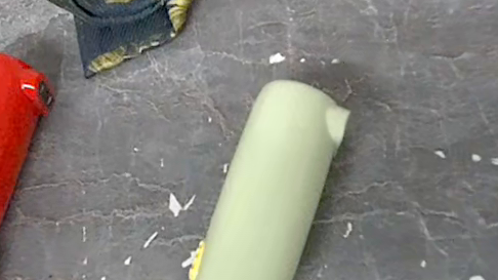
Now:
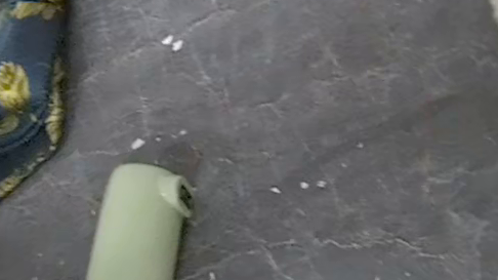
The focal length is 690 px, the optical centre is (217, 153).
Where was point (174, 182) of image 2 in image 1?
[342, 117]
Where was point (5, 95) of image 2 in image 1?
out of view
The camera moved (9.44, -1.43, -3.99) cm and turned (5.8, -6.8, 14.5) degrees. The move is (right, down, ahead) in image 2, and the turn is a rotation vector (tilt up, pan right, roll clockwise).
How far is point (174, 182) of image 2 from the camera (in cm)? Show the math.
In image 1: (342, 117)
Lens distortion: small
Without the rotation = (342, 117) rotated by (-5.8, 6.8, -14.5) degrees = (423, 145)
Parallax in x = 423 - 174 = 249 px
Pixels from centre = 423 - 217 = 206 px
Depth = (focal length * move right - pixels from centre * move ahead) / parallax = (690 * 9.44 - 206 * (-3.99)) / 249 = (6513.6 - (-821.94)) / 249 = 7335.54 / 249 = 29.5 cm
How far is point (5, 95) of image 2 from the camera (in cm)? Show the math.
In image 1: out of view, so can't triangulate
Depth ≈ 35.2 cm
